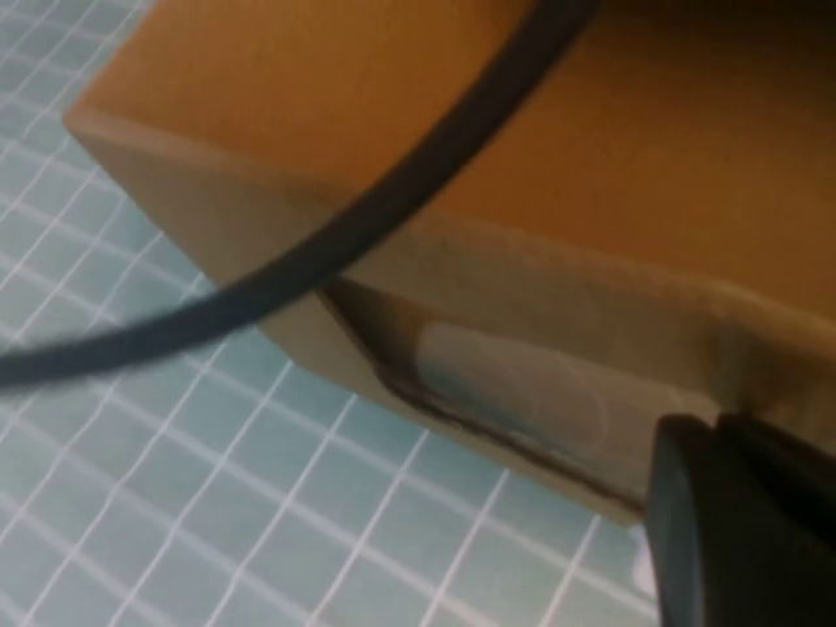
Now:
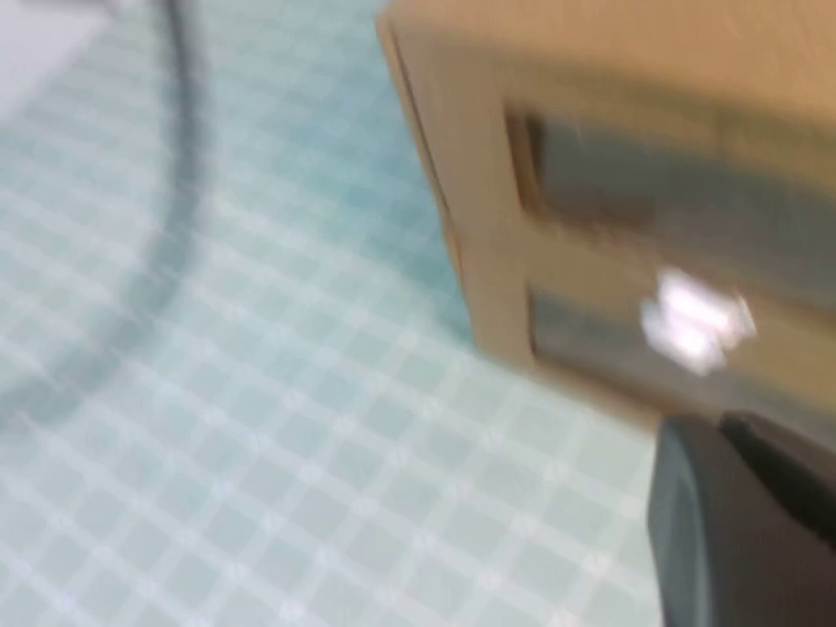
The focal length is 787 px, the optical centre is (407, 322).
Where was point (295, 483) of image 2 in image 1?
[277, 520]
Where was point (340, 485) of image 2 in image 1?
[335, 521]
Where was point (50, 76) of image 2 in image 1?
out of view
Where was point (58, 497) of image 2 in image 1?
out of view
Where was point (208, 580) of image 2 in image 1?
out of view
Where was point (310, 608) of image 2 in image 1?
out of view
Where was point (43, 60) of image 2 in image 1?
out of view
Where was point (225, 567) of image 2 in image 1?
out of view
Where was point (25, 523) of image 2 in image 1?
out of view
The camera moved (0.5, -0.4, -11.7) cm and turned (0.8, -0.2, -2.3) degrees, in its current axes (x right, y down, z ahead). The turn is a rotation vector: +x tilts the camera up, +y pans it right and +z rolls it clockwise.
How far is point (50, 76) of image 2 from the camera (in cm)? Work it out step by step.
Same point in image 1: out of view, so can't triangulate
Estimated depth: about 80.2 cm
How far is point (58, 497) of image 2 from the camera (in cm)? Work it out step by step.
Same point in image 1: out of view, so can't triangulate
Estimated depth: about 53.1 cm
